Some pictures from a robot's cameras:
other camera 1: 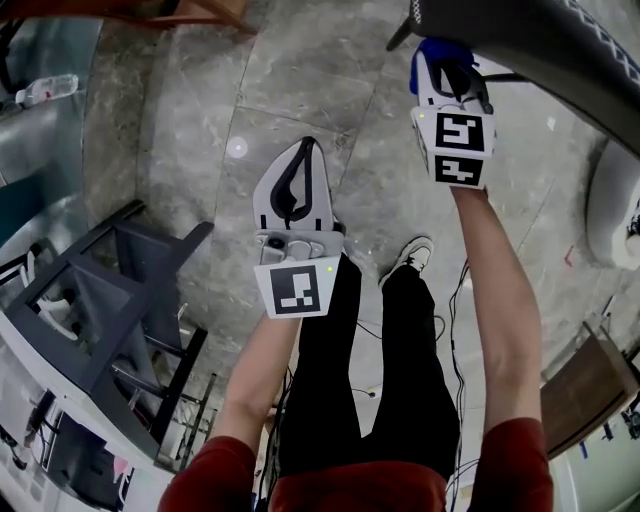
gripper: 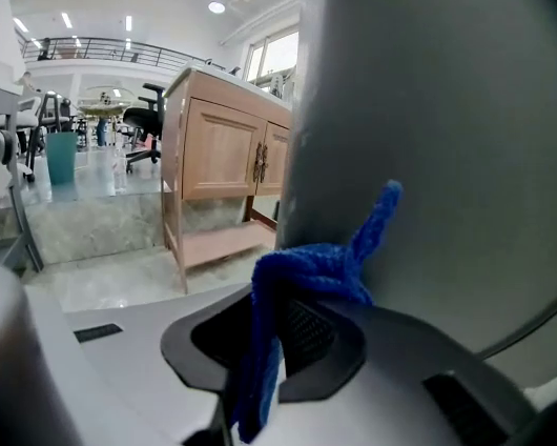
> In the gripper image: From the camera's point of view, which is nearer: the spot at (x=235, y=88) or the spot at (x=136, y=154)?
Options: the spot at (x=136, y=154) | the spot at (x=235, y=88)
the spot at (x=235, y=88)
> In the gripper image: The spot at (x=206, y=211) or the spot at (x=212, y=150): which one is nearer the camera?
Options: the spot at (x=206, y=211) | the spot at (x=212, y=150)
the spot at (x=212, y=150)
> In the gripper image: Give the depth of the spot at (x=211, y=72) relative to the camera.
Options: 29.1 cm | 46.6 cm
29.1 cm
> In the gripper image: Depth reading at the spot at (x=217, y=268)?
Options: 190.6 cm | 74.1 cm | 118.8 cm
74.1 cm
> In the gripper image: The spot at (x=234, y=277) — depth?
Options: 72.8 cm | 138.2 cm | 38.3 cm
72.8 cm
